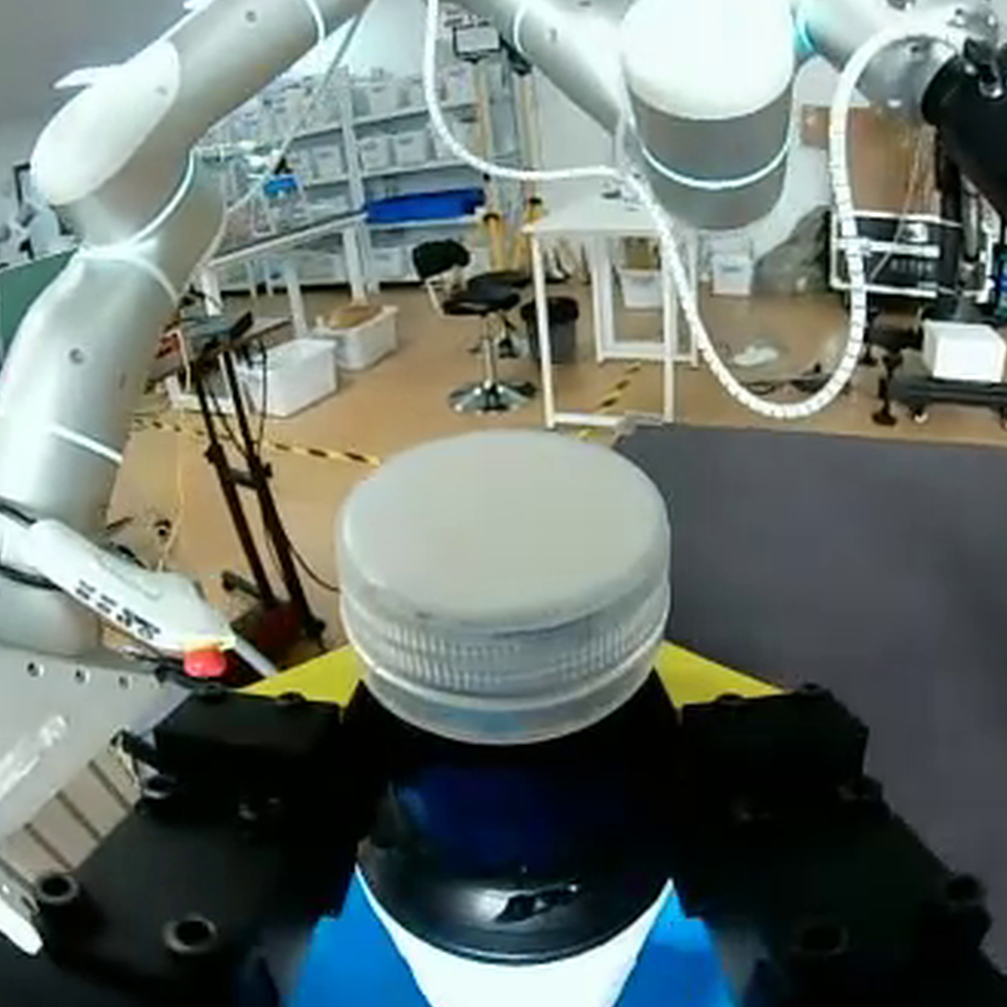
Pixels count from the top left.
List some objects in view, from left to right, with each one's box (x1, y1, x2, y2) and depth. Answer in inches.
- metal storage shelf: [196, 61, 530, 285], 159.5 in
- white box: [239, 337, 337, 416], 105.7 in
- white box: [312, 306, 398, 373], 121.0 in
- white storage bin: [355, 80, 401, 119], 165.3 in
- white box: [392, 132, 432, 165], 167.9 in
- black office chair: [413, 239, 536, 413], 97.8 in
- black trash can: [520, 297, 578, 364], 110.7 in
- white table: [523, 196, 695, 429], 85.7 in
- white box: [618, 266, 664, 309], 134.3 in
- white box: [710, 251, 753, 297], 153.1 in
- white box: [921, 318, 1007, 383], 79.2 in

